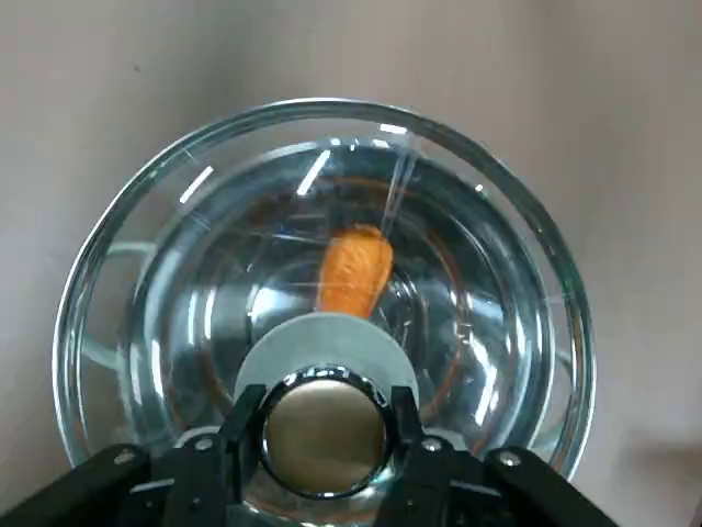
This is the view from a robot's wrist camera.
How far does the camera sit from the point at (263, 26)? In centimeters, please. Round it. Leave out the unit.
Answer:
34
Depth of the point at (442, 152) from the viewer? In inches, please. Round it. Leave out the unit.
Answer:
7
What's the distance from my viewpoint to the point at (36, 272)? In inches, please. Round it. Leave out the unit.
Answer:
13
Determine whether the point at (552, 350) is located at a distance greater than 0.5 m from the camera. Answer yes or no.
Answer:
No
